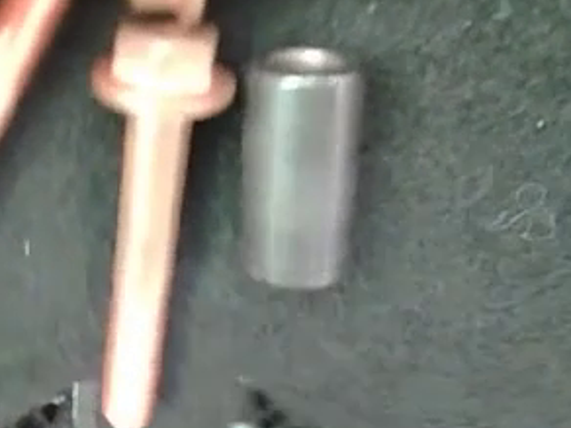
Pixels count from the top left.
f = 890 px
Question: Range to the loose copper flanged bolt located at (151, 219)? Roughly is fine. Reply in plain English.
Answer: That's 131 mm.

Question: How far into the scene is the spot at (327, 368), counting from the camera? Roughly is fine. Reply in plain English.
Answer: Roughly 164 mm.

Question: Guess how far the spot at (536, 30) is from the lens. Roughly is fine. Reply in plain English.
Answer: 138 mm or so.

Question: Estimate how far from the lens the spot at (399, 315) is. Roughly is fine. Reply in plain English.
Answer: It's about 161 mm away.

Question: what depth is the spot at (460, 47) at
Roughly is fine. Reply in plain English.
Answer: Depth: 137 mm.

Question: What's the depth of the spot at (437, 274) in this frame? Roughly is fine. Reply in plain English.
Answer: Depth: 158 mm.

Question: How much farther than the spot at (2, 14) is the spot at (296, 227) from the camera? Roughly is fine. Reply in plain English.
Answer: It's 22 mm deeper.

